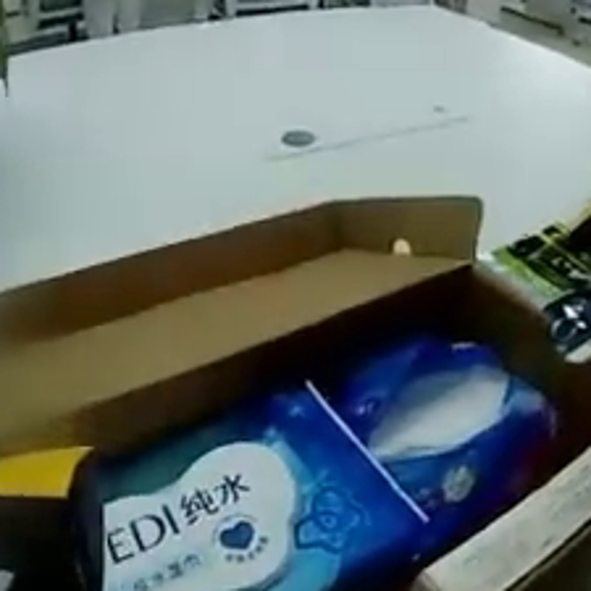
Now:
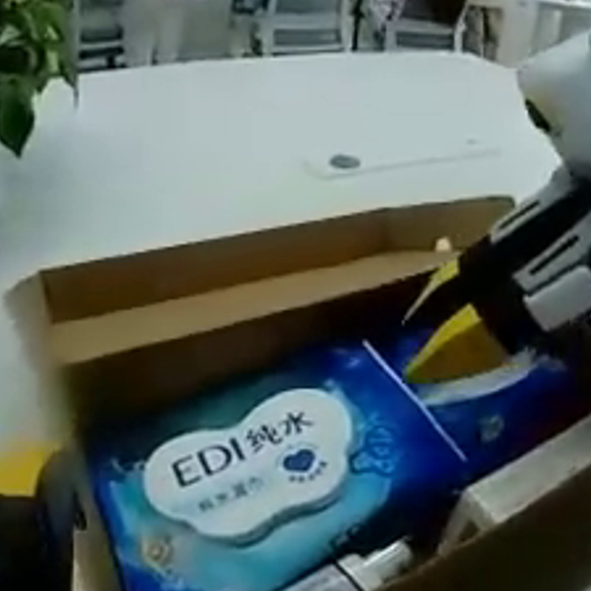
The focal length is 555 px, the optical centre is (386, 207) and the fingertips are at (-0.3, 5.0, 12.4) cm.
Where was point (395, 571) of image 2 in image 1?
out of view
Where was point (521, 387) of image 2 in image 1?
[491, 435]
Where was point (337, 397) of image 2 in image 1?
[279, 452]
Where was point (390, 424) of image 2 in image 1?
[339, 485]
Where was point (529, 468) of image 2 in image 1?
[501, 540]
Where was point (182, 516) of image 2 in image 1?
out of view
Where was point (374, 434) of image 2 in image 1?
[321, 499]
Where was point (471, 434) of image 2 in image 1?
[434, 493]
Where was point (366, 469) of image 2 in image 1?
[313, 544]
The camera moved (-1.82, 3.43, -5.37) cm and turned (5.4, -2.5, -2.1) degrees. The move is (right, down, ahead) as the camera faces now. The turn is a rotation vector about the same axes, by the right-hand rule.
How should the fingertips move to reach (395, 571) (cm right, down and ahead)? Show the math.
Match in image 1: out of view, so can't triangulate
Depth ≈ 21.6 cm
Right of the camera ≈ 0.4 cm
Down from the camera ≈ 16.7 cm
Offset = (right, down, depth) - fingertips = (0.4, 16.7, 21.6) - (-0.3, 5.0, 12.4) = (0.7, 11.7, 9.2) cm
Between the fingers? no
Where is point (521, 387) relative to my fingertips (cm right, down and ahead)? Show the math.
Match in image 1: (491, 435)
Lens distortion: significant, but it mostly cancels in the depth
Corrected for the turn = (491, 435) rotated by (-5.4, 2.5, 2.1) degrees = (512, 506)
Shift in y = 506 - 387 = 119 px
Pixels from centre = 506 - 207 = 299 px
Depth = (focal length × move down - pixels from centre × move ahead) / shift = (555 × 3.43 - 299 × (-5.37)) / 119 = (1903.65 - (-1605.63)) / 119 = 3509.28 / 119 = 29.5 cm
Right of the camera ≈ 7.6 cm
Down from the camera ≈ 10.1 cm
Offset = (right, down, depth) - fingertips = (7.6, 10.1, 29.5) - (-0.3, 5.0, 12.4) = (7.9, 5.1, 17.1) cm
Between the fingers? no
